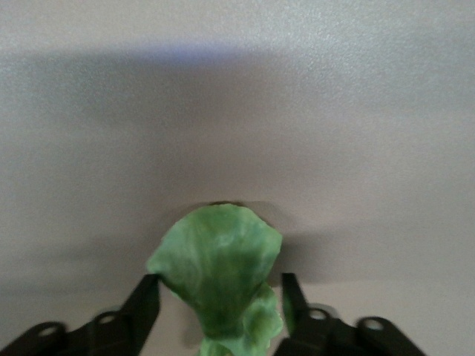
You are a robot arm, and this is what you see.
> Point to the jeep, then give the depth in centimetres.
I can't see the jeep here.
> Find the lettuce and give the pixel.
x=219, y=271
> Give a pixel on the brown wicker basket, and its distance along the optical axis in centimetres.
I don't see a brown wicker basket.
